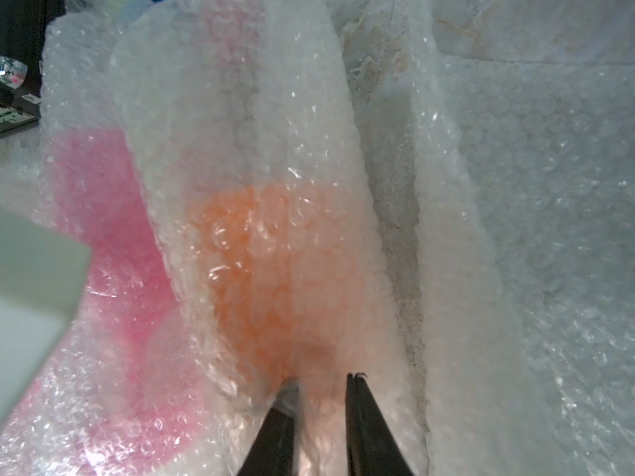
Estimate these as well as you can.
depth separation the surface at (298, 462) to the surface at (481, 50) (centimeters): 7
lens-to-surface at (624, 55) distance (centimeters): 14
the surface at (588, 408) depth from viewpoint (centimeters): 13
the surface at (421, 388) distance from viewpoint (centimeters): 15
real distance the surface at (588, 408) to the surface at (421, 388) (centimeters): 7
